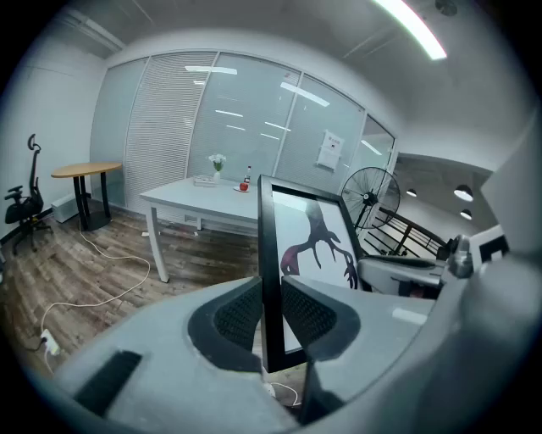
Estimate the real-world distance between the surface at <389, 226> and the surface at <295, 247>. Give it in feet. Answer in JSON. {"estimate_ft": 10.2}
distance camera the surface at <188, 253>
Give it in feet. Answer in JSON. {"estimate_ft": 4.0}
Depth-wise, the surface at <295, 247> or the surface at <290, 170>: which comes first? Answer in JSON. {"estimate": "surface at <295, 247>"}
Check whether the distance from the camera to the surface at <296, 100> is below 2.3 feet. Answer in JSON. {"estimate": false}
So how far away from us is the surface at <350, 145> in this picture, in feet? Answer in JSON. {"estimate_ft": 5.1}
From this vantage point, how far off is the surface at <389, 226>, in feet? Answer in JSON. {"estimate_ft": 6.8}
